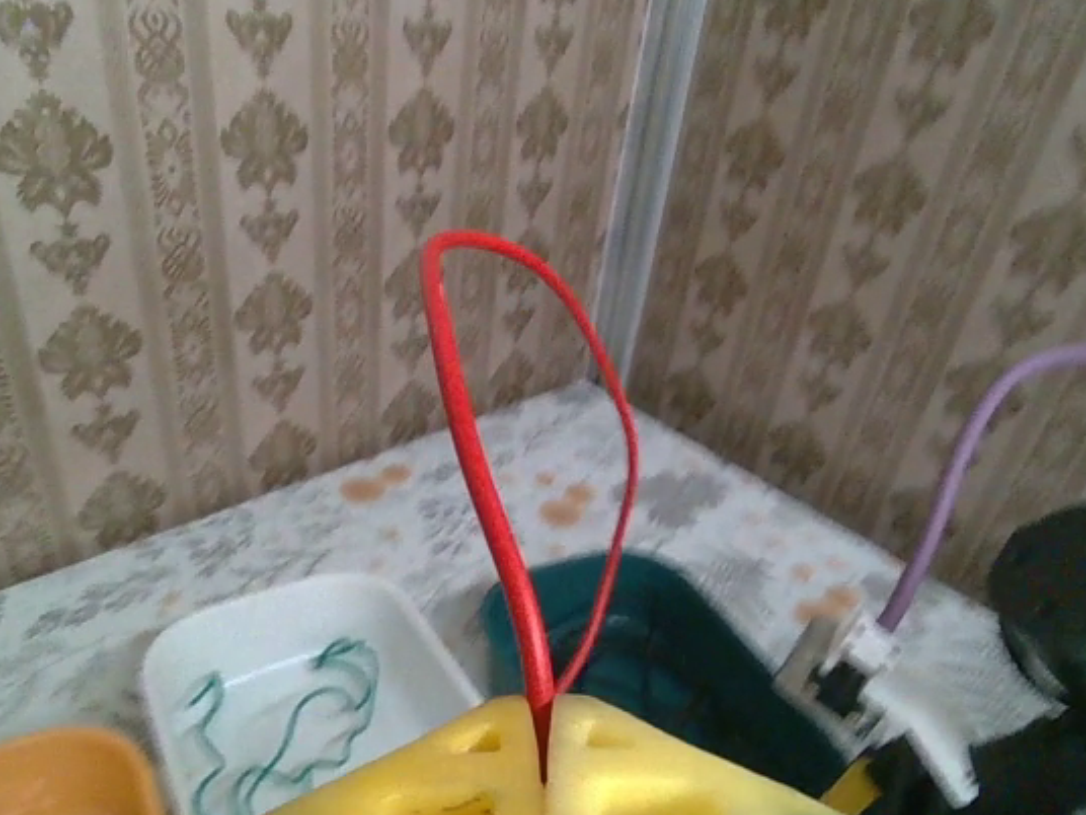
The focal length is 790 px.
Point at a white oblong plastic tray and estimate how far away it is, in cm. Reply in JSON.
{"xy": [262, 643], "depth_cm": 51.7}
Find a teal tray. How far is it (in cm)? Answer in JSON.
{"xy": [671, 663], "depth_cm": 57.9}
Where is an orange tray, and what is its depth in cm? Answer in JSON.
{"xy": [19, 805], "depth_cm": 40.9}
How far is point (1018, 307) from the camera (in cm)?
64.8
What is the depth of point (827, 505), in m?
0.83
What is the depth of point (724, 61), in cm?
76.4
